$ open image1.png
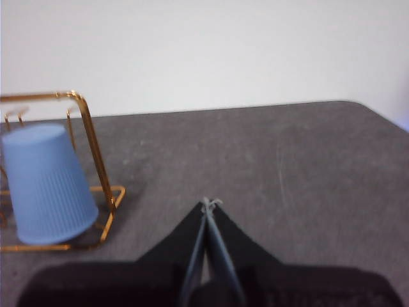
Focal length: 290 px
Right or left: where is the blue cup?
left
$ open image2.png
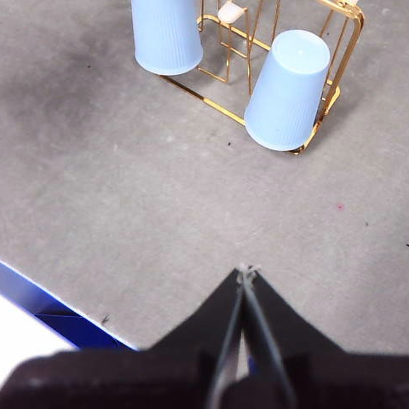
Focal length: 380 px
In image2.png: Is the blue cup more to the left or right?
right
